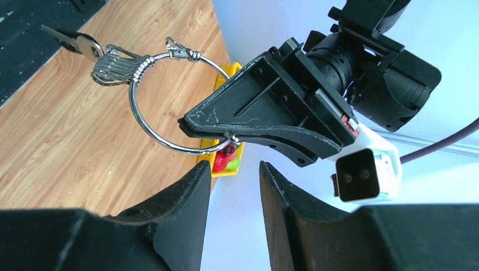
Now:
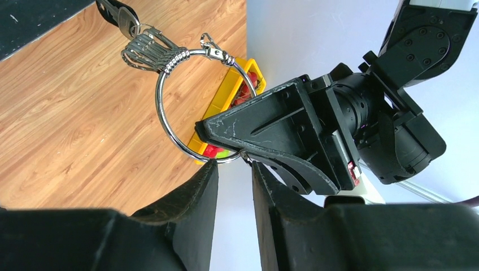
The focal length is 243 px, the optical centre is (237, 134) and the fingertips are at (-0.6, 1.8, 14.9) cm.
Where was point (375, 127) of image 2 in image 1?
[363, 78]
